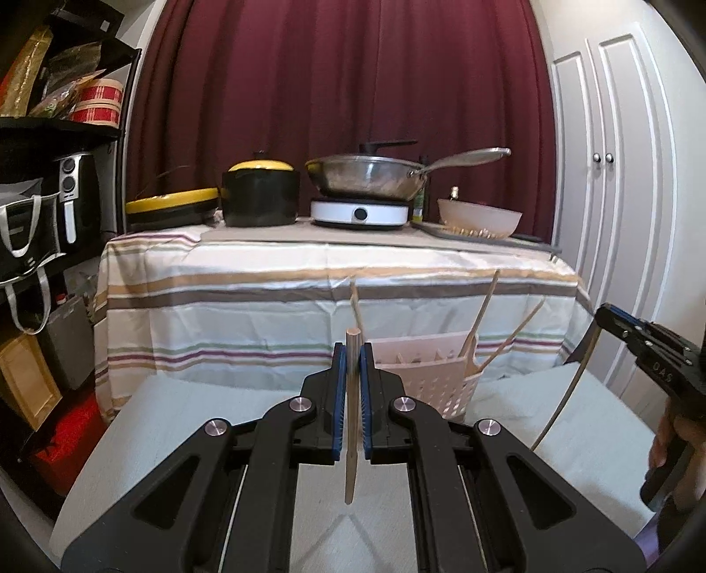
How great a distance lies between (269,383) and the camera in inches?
22.11

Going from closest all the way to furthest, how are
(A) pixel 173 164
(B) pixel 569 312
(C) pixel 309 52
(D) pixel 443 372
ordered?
(D) pixel 443 372
(B) pixel 569 312
(C) pixel 309 52
(A) pixel 173 164

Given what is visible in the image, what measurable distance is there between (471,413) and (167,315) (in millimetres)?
637

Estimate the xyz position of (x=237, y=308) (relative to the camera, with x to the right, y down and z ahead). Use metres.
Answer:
(-0.231, 0.046, 0.507)

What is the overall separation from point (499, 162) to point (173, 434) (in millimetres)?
1322

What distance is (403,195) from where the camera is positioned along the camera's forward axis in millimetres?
621

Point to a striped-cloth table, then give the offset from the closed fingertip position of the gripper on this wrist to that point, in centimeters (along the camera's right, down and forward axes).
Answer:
[336, 282], offset (-3.2, -4.0, 37.1)

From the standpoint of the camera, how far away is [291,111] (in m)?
0.853

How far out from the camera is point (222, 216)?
654 millimetres

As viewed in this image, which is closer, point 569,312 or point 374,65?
point 569,312

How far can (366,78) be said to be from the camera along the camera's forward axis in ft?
2.655

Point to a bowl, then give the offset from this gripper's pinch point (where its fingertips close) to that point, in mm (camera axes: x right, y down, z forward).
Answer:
[478,218], offset (292, -191, 445)

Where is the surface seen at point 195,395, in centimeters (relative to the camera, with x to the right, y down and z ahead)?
(-28.5, 19.9, 40.3)

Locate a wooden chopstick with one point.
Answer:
(351, 445)

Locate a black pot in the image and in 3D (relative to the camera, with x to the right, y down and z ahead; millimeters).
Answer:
(260, 194), at (-226, -221, 612)

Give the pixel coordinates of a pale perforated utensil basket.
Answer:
(423, 379)

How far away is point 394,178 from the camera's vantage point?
566 mm

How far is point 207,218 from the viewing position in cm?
66.8

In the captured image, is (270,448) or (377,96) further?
(377,96)

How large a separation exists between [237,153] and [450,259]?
0.841 m

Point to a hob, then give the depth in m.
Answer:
(338, 213), 0.600 m

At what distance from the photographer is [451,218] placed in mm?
633

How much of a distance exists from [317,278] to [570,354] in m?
0.721
